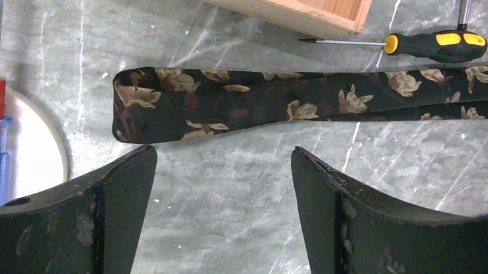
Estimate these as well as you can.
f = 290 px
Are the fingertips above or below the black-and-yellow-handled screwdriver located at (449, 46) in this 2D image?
below
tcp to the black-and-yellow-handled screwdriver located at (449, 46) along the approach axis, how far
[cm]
around 10.2 centimeters
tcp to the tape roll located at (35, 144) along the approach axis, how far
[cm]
around 1.8 centimeters
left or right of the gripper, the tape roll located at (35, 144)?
left
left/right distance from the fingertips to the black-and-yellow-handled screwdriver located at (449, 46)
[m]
0.173 meters to the right
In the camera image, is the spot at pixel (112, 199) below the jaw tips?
yes
